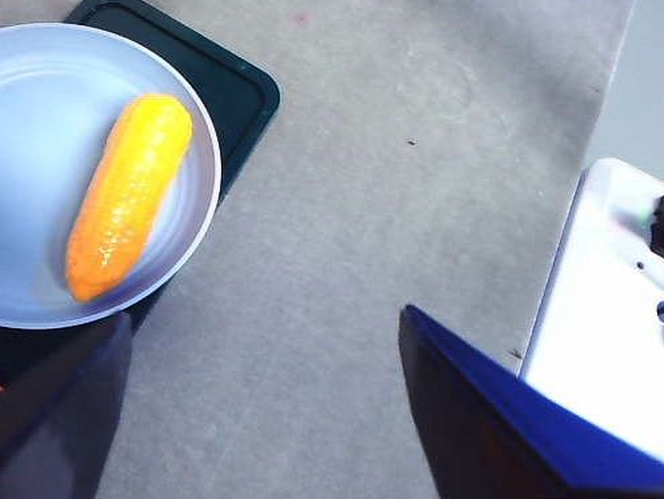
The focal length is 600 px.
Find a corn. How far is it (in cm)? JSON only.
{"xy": [127, 192], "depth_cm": 36.1}
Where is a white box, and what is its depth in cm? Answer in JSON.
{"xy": [618, 300], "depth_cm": 43.5}
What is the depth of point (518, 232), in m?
0.447
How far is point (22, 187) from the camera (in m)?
0.388
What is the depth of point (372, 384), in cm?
38.0
